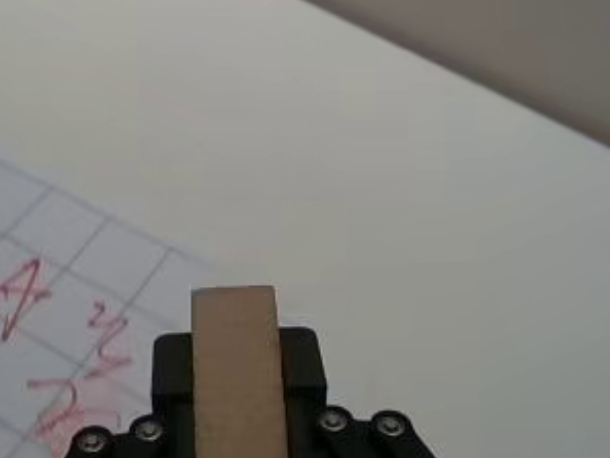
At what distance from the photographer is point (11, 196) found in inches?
11.59

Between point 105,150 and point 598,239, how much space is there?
0.682 feet

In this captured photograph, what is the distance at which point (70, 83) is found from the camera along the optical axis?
13.26 inches

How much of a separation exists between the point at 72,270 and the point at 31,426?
5.8cm

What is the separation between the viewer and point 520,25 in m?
0.415

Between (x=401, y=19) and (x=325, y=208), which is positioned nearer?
(x=325, y=208)

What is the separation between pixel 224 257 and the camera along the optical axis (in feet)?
0.991

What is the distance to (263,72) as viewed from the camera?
36.9 centimetres

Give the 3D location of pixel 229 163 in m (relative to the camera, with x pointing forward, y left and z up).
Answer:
(0.329, 0.031, 0.027)

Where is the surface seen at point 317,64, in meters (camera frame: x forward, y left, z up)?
(0.381, -0.006, 0.078)

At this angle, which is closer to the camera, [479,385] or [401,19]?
[479,385]

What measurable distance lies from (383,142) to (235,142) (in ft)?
0.220

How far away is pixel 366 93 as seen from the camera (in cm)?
37.6

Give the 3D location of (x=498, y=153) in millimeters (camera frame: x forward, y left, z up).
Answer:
(371, -86, 35)

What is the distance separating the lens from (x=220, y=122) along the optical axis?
0.343m

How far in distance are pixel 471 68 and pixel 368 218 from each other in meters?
0.151

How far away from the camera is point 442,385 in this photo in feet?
0.960

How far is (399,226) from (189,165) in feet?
0.287

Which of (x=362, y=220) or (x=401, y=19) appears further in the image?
(x=401, y=19)

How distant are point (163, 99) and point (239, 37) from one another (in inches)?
2.35

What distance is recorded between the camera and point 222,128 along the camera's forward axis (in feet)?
1.119
